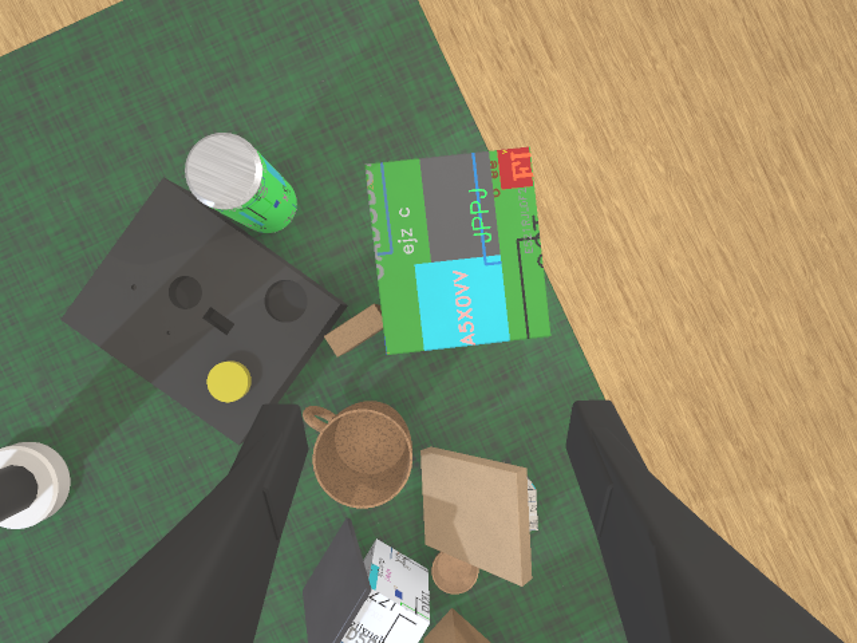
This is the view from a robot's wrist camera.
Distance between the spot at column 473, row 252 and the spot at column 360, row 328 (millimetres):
210 mm
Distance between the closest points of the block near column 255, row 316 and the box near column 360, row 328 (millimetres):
8 mm
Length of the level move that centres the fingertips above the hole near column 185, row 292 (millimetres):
246 mm
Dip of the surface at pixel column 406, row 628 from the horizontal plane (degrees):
0°
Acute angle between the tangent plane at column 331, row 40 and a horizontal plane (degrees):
0°
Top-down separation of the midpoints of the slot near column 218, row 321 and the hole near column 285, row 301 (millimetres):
71 mm
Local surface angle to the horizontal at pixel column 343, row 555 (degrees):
69°
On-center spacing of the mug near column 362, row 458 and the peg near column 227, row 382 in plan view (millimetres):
154 mm
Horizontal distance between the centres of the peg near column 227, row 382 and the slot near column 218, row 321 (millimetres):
62 mm
